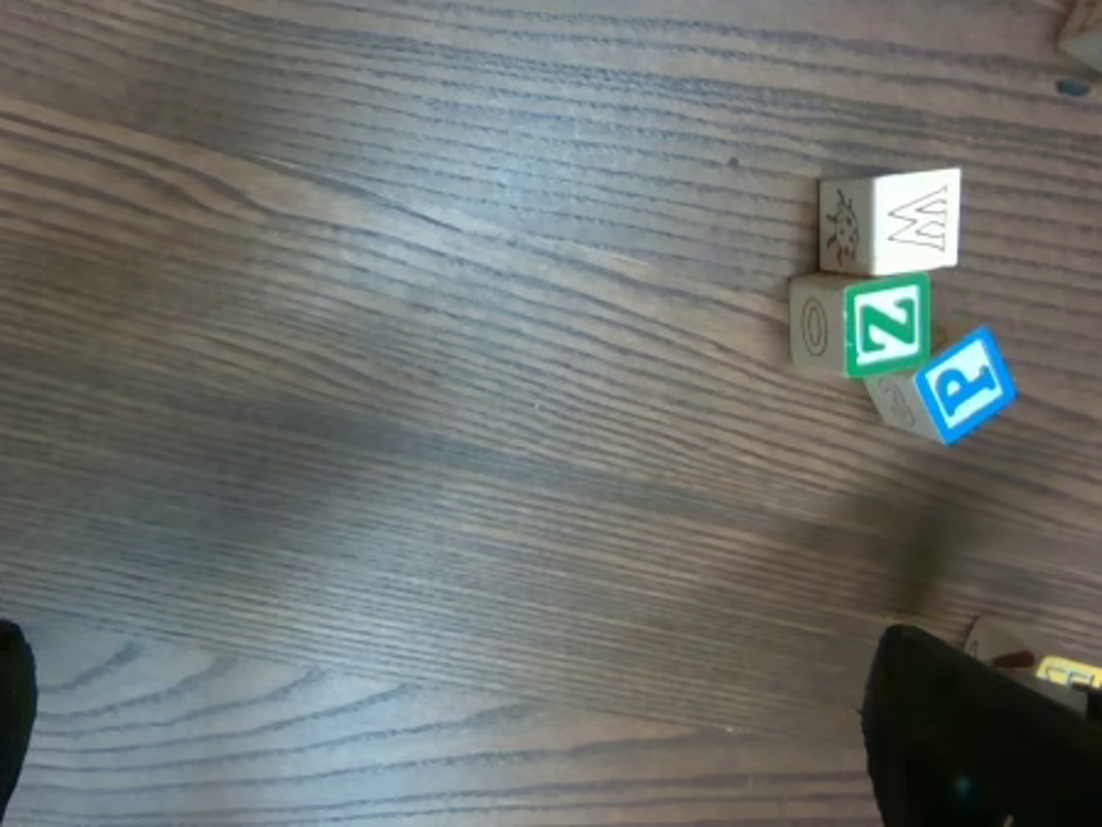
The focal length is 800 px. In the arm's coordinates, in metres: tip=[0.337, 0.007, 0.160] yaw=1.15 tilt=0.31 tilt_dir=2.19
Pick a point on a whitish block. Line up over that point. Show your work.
Whitish block: at (943, 398)
Going straight down, the gripper lands at: (351, 392)
Gap right in the image ≈ 0.191 m
Gap up in the image ≈ 0.000 m
Image right, in the arm's axes = (cos(yaw), sin(yaw)) = (cos(1.15), sin(1.15)) = (0.408, 0.913)
Image up, in the arm's axes = (-sin(yaw), cos(yaw)) = (-0.913, 0.408)
Move = gap right × image right + gap up × image up = 0.191 × (0.408, 0.913) + 0.000 × (-0.913, 0.408) = (0.078, 0.174) m
Goal = tip + move = (0.337, 0.007) + (0.078, 0.174) = (0.415, 0.181) m
Distance to move = √(0.078² + 0.174²) = 0.191 m
Lined up to begin with (within 0.02 m)? 0.191 ≥ 0.02, so no
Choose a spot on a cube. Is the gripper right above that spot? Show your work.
Cube: at (889, 214)
Going straight down, the gripper lands at: (351, 392)
Gap right in the image ≈ 0.162 m
Gap up in the image ≈ 0.058 m
Image right, in the arm's axes = (cos(yaw), sin(yaw)) = (cos(1.15), sin(1.15)) = (0.408, 0.913)
Image up, in the arm's axes = (-sin(yaw), cos(yaw)) = (-0.913, 0.408)
Move = gap right × image right + gap up × image up = 0.162 × (0.408, 0.913) + 0.058 × (-0.913, 0.408) = (0.013, 0.172) m
Goal = tip + move = (0.337, 0.007) + (0.013, 0.172) = (0.350, 0.179) m
Distance to move = √(0.013² + 0.172²) = 0.172 m
Lined up (within 0.02 m)? 0.172 ≥ 0.02, so no
